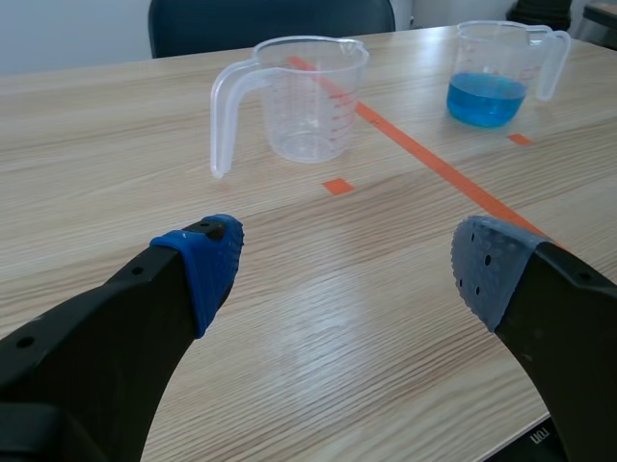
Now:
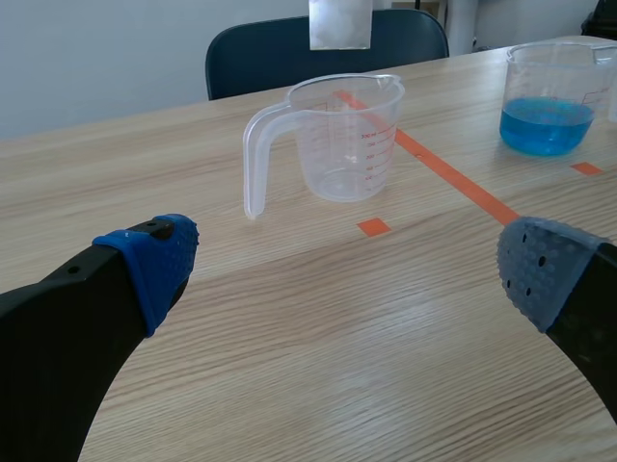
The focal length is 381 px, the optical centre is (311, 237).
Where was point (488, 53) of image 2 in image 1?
[430, 30]
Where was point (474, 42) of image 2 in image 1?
[411, 21]
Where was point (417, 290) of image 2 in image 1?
[382, 241]
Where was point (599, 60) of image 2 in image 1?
[532, 41]
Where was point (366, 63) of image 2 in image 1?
[317, 31]
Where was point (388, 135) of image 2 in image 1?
[352, 98]
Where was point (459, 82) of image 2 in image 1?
[406, 56]
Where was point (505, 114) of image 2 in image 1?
[453, 86]
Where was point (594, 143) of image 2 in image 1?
[524, 118]
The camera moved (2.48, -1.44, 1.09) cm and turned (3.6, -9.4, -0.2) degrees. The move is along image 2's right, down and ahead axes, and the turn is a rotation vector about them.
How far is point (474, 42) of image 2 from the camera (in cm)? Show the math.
Match in image 1: (411, 21)
Lens distortion: small
With the camera's turn undone = (411, 21) rotated by (-3.6, 9.4, 0.2) degrees = (477, 41)
Shift in x = 477 - 474 = 3 px, too small to triangulate
Depth by eye ≈ 198.0 cm
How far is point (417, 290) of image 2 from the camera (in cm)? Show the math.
Match in image 1: (382, 241)
Lens distortion: small
With the camera's turn undone = (382, 241) rotated by (-3.6, 9.4, 0.2) degrees = (450, 266)
Shift in x = 450 - 417 = 33 px
Pixels from centre = 450 - 311 = 139 px
Depth = (focal length * move right - pixels from centre * move ahead) / shift = (381 * 2.48 - 139 * 1.09) / 33 = (944.88 - 151.51) / 33 = 793.37 / 33 = 24.0 cm
